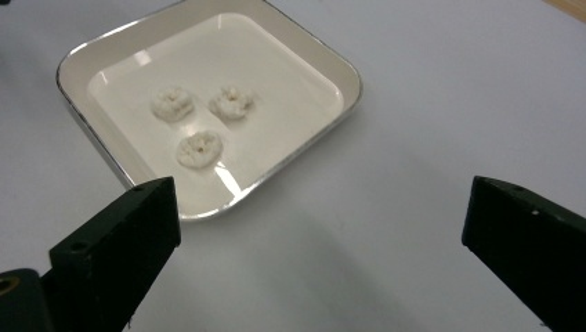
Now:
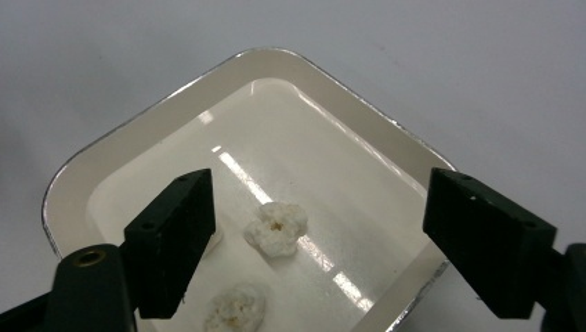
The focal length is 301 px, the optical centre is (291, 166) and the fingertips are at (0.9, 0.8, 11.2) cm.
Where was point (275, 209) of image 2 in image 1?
[232, 88]
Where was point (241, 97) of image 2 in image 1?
[210, 26]
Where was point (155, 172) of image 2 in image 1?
[140, 69]
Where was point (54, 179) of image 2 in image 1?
[64, 59]
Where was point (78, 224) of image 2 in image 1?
[82, 96]
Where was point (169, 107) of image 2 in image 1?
[151, 23]
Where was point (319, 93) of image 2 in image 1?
[269, 24]
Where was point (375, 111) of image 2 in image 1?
[305, 32]
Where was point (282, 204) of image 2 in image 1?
[237, 86]
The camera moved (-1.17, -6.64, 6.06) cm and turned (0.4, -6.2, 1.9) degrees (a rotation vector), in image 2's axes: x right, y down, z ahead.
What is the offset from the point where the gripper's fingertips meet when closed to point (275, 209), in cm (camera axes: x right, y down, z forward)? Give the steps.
In image 1: (232, 88)
Lens distortion: small
Corrected for the turn = (232, 88) rotated by (-0.4, 6.2, -1.9) degrees = (263, 93)
Parallax in y = 93 − 209 = -116 px
Pixels from centre = 93 − 166 = -73 px
Depth = (focal length × move down − pixels from centre × move ahead) / parallax = (301 × (-6.64) − (-73) × 6.06) / (-116) = (-1998.64 − (-442.38)) / (-116) = -1556.26 / (-116) = 13.4 cm
Right of the camera = (x − centre x) × depth / focal length = (275 − 291) × 13.4 / 301 = -0.7 cm
Down from the camera = (y − centre y) × depth / focal length = (209 − 166) × 13.4 / 301 = 1.9 cm
Offset = (right, down, depth) − fingertips = (-0.7, 1.9, 13.4) − (0.9, 0.8, 11.2) = (-1.6, 1.1, 2.2) cm
Is that point where the fingertips would close? no
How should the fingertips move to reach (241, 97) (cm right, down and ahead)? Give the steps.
In image 1: (210, 26)
Lens distortion: small
Corrected for the turn = (210, 26) rotated by (-0.4, 6.2, -1.9) degrees = (240, 34)
Parallax in y = 34 − 97 = -63 px
Pixels from centre = 34 − 166 = -132 px
Depth = (focal length × move down − pixels from centre × move ahead) / parallax = (301 × (-6.64) − (-132) × 6.06) / (-63) = (-1998.64 − (-799.92)) / (-63) = -1198.72 / (-63) = 19.0 cm
Right of the camera = (x − centre x) × depth / focal length = (241 − 291) × 19.0 / 301 = -3.2 cm
Down from the camera = (y − centre y) × depth / focal length = (97 − 166) × 19.0 / 301 = -4.4 cm
Offset = (right, down, depth) − fingertips = (-3.2, -4.4, 19.0) − (0.9, 0.8, 11.2) = (-4.1, -5.2, 7.8) cm
Is that point where the fingertips would close? no
